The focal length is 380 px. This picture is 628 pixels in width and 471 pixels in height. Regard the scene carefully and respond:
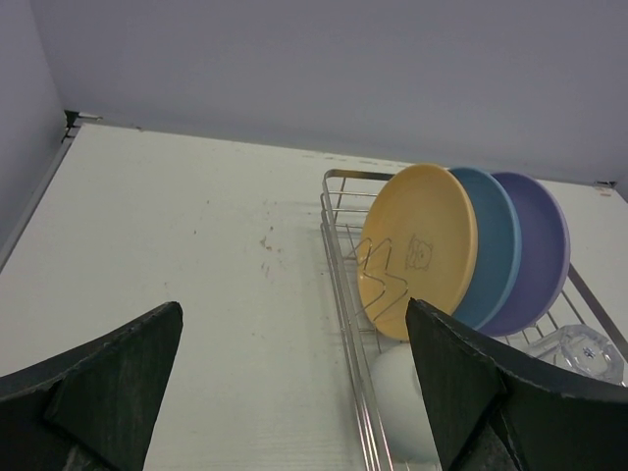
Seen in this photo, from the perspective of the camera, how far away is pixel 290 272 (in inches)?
20.27

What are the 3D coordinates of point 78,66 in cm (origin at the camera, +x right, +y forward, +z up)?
(-38.3, 59.7, 27.2)

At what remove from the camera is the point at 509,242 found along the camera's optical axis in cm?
36.6

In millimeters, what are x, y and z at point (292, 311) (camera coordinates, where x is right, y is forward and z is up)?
(-34, 477, -91)

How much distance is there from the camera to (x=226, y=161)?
0.64 metres

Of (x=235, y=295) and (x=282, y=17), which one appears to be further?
(x=282, y=17)

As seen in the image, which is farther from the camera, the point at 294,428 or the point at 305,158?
the point at 305,158

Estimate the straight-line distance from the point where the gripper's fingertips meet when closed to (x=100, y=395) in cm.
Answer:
7.5

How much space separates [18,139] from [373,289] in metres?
0.52

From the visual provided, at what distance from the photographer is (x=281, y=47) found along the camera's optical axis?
1.977 ft

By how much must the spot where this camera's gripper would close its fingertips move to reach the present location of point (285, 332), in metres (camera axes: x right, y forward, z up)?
(-0.034, 0.307, -0.087)

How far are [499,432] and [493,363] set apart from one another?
0.01 metres

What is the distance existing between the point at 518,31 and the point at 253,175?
493 mm

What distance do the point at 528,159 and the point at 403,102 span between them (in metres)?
0.34

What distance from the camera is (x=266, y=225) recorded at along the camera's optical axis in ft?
1.84

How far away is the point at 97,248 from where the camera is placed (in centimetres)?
47.5

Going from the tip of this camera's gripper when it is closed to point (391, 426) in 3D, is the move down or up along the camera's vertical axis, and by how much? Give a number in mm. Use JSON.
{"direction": "down", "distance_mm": 148}

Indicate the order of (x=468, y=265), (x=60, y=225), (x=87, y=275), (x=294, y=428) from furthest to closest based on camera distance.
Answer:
(x=60, y=225)
(x=87, y=275)
(x=294, y=428)
(x=468, y=265)

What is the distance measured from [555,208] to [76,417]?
1.422 feet

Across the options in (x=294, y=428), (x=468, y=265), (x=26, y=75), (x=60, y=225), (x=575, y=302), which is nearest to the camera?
(x=468, y=265)

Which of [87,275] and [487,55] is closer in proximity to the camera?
[87,275]

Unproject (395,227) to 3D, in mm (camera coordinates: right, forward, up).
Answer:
(94, 474, 14)

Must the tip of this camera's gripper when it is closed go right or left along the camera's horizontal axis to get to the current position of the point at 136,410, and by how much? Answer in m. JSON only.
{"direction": "left", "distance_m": 0.044}

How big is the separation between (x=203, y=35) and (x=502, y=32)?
479 millimetres

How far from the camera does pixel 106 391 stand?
0.300ft

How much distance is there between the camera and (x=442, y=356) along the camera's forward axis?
110mm

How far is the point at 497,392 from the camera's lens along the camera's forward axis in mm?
78
